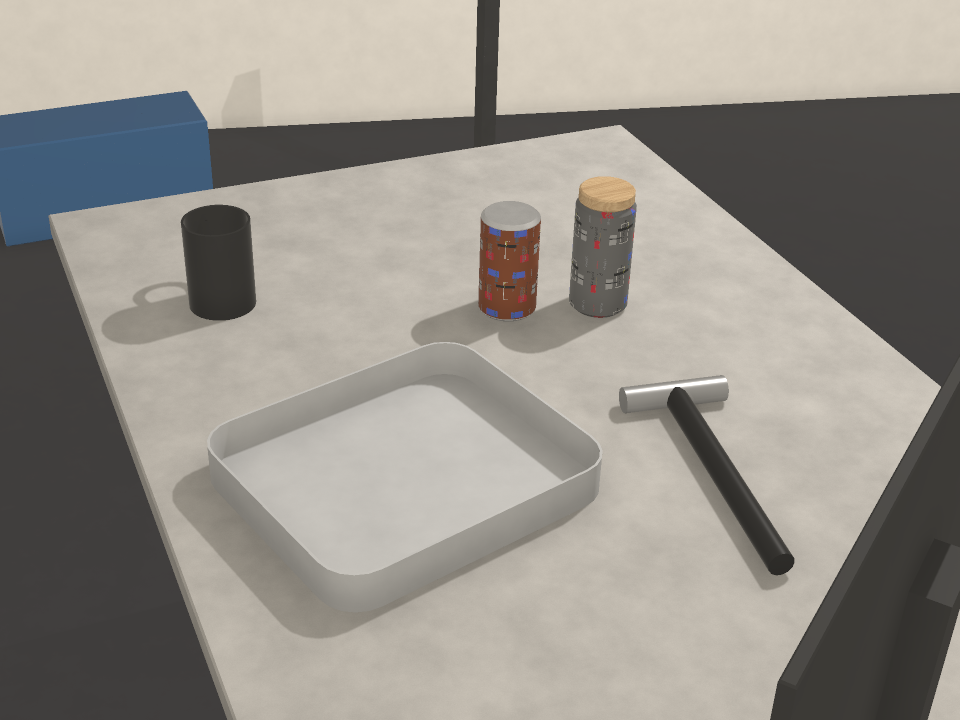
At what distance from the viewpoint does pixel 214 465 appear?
50.84 inches

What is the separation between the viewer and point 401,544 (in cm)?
124.8

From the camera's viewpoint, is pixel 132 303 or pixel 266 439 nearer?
pixel 266 439

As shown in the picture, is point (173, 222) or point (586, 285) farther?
point (173, 222)

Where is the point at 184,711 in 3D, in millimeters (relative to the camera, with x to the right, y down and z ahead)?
(-430, 512, 2035)

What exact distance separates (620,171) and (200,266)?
645 mm

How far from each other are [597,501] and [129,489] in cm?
136.2

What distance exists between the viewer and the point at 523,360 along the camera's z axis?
150.8 cm

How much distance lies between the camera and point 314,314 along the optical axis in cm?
157.7

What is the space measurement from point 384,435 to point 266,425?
0.116 metres

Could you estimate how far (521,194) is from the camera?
6.041 ft

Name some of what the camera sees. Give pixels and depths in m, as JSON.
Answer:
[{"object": "can", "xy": [509, 260], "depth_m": 1.526}, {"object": "mug", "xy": [219, 262], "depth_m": 1.520}]

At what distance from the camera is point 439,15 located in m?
3.681

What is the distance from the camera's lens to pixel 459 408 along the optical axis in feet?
4.676

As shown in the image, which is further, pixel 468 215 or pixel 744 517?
pixel 468 215

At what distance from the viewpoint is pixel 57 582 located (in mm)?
2256

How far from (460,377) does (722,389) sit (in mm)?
272

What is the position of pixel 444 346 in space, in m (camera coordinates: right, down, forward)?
(-0.037, -0.014, 1.458)
